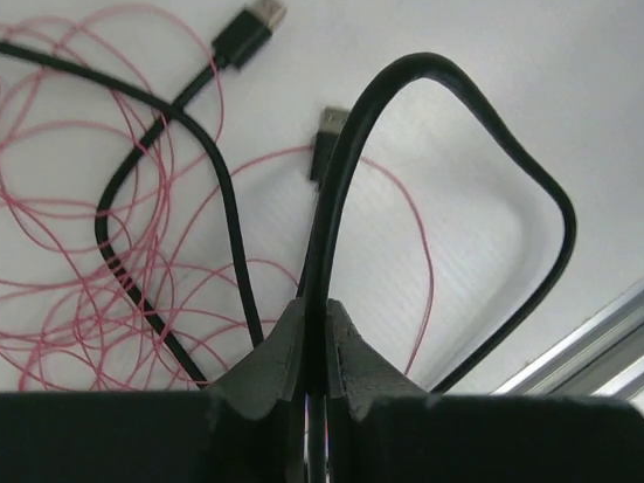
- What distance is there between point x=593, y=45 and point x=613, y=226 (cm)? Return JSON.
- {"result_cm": 10.0}
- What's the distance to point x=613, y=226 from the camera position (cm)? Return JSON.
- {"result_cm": 26.2}
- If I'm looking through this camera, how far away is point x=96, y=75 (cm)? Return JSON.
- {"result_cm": 22.8}
